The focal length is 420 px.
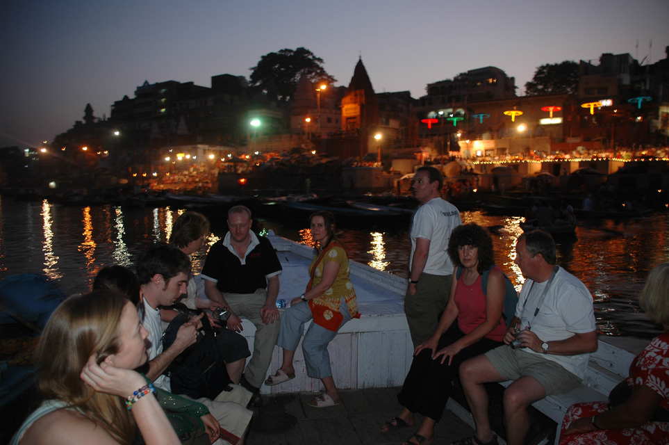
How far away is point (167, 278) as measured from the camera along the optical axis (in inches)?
112

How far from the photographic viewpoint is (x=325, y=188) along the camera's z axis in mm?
47188

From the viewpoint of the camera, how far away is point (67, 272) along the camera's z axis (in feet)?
57.3

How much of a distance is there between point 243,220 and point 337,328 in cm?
139

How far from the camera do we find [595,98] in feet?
176

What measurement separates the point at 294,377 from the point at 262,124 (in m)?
70.8

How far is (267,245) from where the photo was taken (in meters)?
4.36

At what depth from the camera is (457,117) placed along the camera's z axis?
57.8m

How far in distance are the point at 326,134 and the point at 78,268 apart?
46.6 metres

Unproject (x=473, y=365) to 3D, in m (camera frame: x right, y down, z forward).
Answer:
(1.05, 1.08, 3.20)

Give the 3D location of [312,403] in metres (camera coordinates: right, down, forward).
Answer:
(-0.19, 1.61, 3.78)

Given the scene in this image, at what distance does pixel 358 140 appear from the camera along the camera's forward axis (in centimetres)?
5744

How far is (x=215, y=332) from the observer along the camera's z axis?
3.35m

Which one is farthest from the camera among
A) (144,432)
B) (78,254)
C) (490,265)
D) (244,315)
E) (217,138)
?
(217,138)

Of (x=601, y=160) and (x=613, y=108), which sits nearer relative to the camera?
(x=601, y=160)

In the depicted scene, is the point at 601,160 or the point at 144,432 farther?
the point at 601,160

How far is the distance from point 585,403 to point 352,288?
2031 millimetres

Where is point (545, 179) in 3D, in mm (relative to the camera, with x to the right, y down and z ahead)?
(19655, -4041, 39406)

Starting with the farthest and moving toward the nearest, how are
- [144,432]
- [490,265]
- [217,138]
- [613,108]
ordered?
[217,138]
[613,108]
[490,265]
[144,432]

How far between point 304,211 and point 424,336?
1040 inches

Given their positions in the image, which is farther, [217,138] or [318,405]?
[217,138]

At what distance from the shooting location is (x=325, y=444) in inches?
129

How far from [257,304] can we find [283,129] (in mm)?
72930
